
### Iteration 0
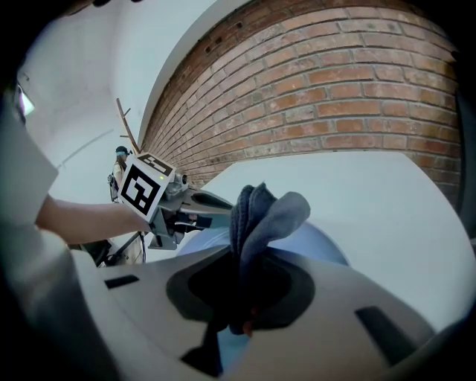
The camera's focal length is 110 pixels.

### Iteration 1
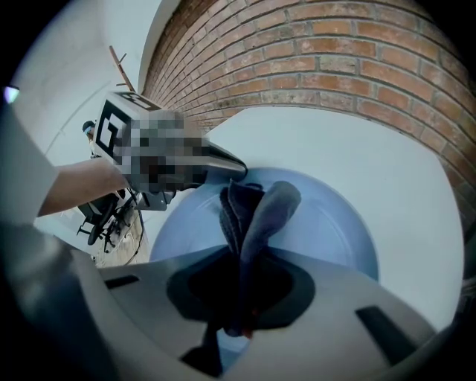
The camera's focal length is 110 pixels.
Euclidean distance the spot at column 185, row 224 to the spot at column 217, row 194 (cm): 6.7
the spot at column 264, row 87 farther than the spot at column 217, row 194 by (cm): 19.0
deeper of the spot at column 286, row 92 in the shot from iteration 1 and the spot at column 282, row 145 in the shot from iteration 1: spot at column 286, row 92 in the shot from iteration 1
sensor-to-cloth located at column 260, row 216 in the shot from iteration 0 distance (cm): 10.5
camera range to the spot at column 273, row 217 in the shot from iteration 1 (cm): 9.8
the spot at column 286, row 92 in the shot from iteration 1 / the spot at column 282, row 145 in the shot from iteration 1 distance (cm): 29.5
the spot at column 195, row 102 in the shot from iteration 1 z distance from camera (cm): 70.7
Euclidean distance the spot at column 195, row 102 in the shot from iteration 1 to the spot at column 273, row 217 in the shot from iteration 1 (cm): 101.0
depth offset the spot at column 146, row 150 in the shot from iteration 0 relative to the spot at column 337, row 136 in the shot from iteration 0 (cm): 131.2
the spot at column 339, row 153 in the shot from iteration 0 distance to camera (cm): 33.0
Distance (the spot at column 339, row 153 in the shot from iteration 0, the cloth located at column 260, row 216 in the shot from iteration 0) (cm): 44.6
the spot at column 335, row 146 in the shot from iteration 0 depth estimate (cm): 33.7
